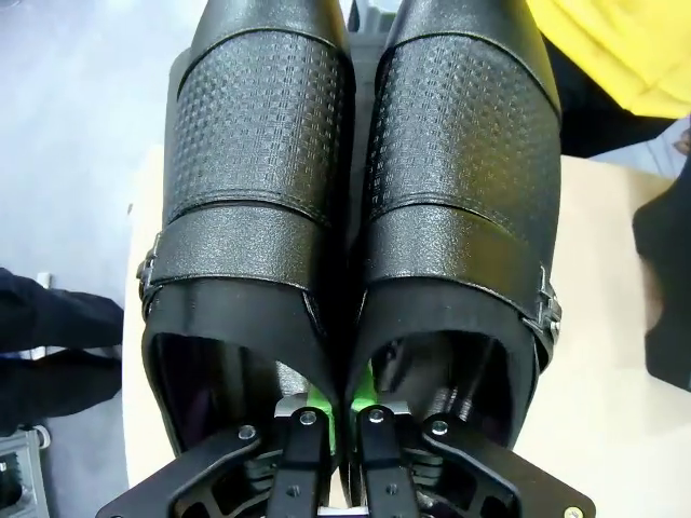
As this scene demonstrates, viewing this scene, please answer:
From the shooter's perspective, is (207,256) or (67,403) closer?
(207,256)

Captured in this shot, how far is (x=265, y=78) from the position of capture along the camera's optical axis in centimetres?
12.5

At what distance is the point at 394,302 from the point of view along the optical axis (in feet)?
0.35

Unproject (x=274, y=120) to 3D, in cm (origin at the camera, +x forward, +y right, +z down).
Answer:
(12.2, -2.3, -4.8)

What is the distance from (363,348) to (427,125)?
0.235ft

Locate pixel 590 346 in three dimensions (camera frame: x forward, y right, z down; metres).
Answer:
(0.298, 0.219, 0.074)

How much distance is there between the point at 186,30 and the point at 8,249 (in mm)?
1216

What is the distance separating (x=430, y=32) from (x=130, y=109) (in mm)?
1583

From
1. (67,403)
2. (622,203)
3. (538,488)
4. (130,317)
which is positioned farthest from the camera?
(67,403)

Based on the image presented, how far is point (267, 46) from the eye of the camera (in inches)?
4.96

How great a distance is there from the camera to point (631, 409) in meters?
0.29

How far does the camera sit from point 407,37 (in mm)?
128

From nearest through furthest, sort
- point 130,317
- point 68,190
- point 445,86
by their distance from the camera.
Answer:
point 445,86, point 130,317, point 68,190

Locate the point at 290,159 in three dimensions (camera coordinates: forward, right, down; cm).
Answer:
(11.9, -1.7, -3.3)

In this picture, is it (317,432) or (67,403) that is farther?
(67,403)

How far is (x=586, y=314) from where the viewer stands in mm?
304

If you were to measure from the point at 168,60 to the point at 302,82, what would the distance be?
1.64 meters

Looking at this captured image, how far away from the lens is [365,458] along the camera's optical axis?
89mm

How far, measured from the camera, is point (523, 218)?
0.12 m

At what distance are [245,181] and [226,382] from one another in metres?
0.07

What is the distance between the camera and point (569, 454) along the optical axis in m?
0.28

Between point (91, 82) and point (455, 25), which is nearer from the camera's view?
point (455, 25)

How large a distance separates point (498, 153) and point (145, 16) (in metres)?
2.02
